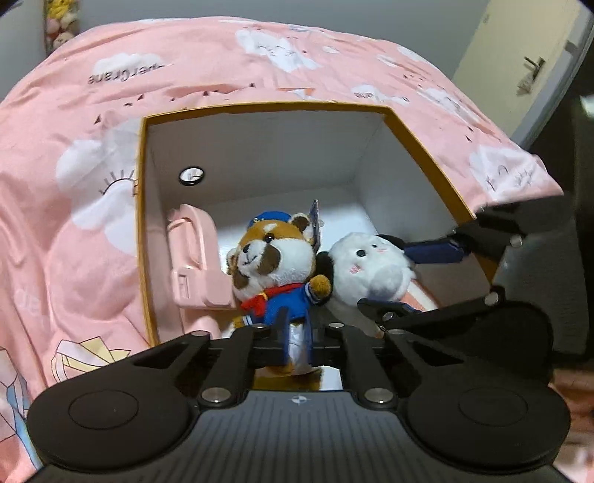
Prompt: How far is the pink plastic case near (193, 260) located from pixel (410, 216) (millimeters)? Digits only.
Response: 193

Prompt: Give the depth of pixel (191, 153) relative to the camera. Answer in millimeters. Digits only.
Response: 205

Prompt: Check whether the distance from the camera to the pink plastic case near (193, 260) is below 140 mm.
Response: nope

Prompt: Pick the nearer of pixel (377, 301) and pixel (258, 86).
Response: pixel (377, 301)

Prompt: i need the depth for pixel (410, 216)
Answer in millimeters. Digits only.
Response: 245

